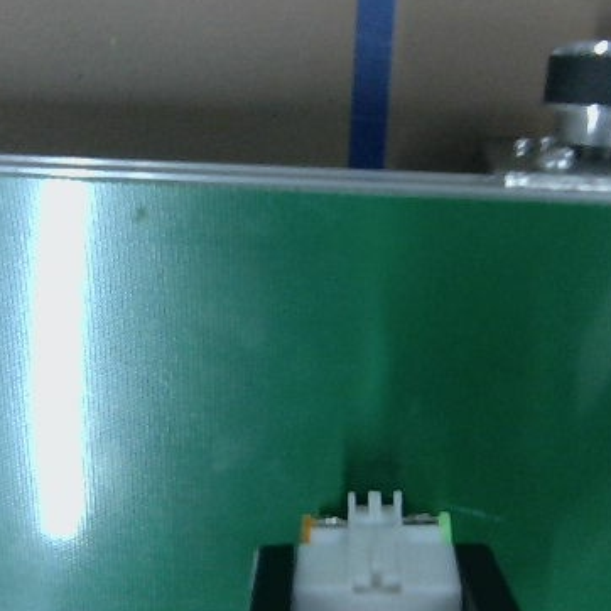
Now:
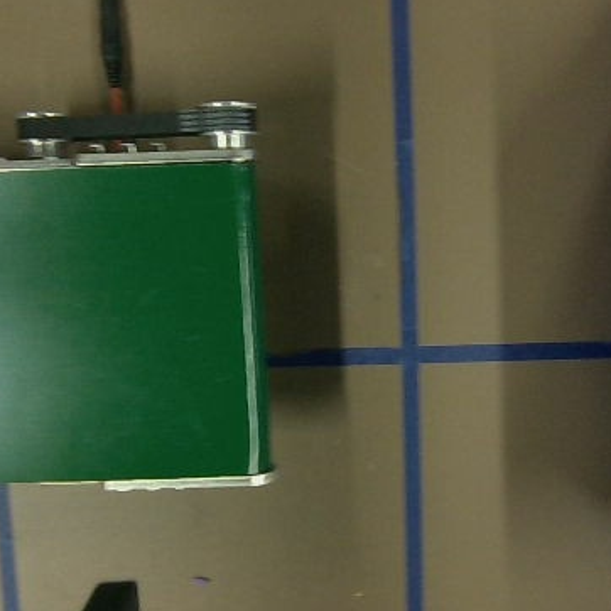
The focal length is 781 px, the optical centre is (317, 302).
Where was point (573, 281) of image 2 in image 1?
out of view
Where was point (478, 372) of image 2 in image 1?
out of view
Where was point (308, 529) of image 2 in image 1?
out of view
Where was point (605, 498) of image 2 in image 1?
out of view
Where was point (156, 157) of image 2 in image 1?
out of view
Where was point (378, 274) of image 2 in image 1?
out of view
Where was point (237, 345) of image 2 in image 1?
out of view
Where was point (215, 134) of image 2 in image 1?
out of view
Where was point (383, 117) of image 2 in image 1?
out of view
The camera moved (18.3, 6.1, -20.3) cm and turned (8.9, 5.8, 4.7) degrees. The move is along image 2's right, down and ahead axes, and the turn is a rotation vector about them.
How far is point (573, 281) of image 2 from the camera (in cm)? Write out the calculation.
Same point in image 1: out of view, so can't triangulate
Estimated depth ≈ 43.5 cm
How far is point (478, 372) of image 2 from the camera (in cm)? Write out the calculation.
Same point in image 1: out of view, so can't triangulate
Estimated depth ≈ 44.2 cm
